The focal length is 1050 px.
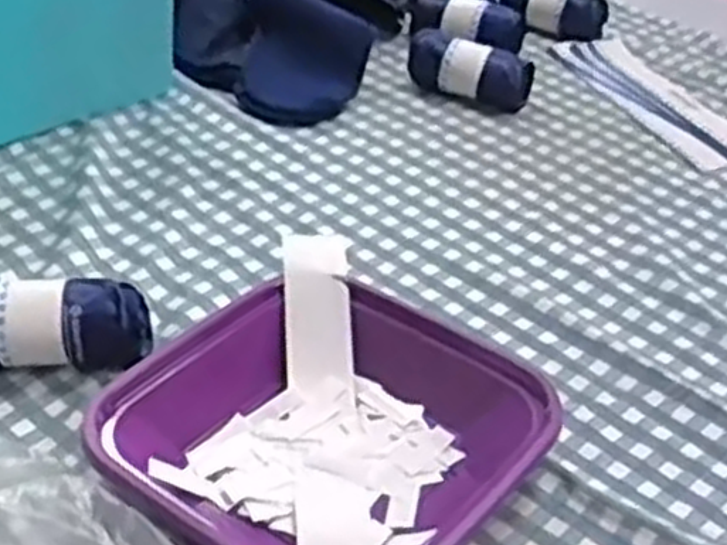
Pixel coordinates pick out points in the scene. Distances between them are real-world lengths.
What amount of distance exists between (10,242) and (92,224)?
51 mm

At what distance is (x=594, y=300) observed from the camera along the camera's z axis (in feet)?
2.126

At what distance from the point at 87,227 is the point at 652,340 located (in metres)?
0.357

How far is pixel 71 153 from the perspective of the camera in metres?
0.750

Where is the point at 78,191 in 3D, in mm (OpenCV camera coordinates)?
(-186, -52, 706)

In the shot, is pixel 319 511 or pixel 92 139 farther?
pixel 92 139

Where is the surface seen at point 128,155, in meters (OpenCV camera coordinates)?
(-0.165, -0.082, 0.756)

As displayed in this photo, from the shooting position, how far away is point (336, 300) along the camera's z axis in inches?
22.67

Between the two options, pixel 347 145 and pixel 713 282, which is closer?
pixel 713 282

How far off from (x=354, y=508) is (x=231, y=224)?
0.844ft

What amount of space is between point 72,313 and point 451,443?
20.4cm

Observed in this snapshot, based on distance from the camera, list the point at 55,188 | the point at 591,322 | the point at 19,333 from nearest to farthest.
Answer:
the point at 19,333 < the point at 591,322 < the point at 55,188

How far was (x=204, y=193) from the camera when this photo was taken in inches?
28.42

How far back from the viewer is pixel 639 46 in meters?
0.991

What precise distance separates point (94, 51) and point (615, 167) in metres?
0.392

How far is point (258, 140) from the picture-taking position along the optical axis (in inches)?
30.97

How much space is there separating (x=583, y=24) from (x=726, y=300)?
0.404m

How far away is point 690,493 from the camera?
1.699 ft

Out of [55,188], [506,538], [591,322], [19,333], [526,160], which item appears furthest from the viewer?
[526,160]

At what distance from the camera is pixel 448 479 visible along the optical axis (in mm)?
518

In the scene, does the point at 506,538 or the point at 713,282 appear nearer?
the point at 506,538

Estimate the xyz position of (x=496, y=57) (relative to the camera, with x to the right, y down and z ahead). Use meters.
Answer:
(0.106, -0.169, 0.844)

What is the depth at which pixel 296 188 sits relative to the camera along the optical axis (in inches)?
29.07
